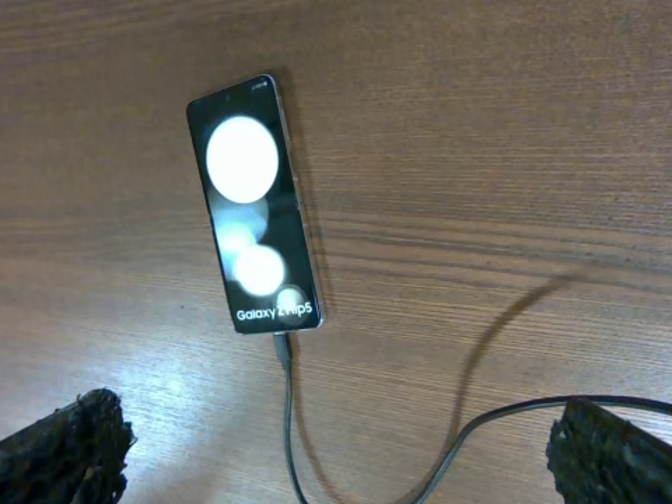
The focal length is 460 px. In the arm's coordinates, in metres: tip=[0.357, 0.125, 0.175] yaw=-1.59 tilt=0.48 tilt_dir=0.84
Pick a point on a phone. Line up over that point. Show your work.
Phone: pixel (234, 118)
Where the gripper would land: (460, 275)
Gap right in the image ≈ -0.148 m
Gap up in the image ≈ 0.095 m
Image right, in the arm's axes = (cos(yaw), sin(yaw)) = (cos(-1.59), sin(-1.59)) = (-0.019, -1.000)
Image up, in the arm's axes = (-sin(yaw), cos(yaw)) = (1.000, -0.019)
Move = gap right · image right + gap up · image up = -0.148 · (-0.019, -1.000) + 0.095 · (1.000, -0.019) = (0.098, 0.146) m
Goal = tip + move = (0.357, 0.125) + (0.098, 0.146) = (0.455, 0.271) m
Length of the move = √(0.098² + 0.146²) = 0.176 m
Lined up already (within 0.02 m)? 0.176 ≥ 0.02, so no
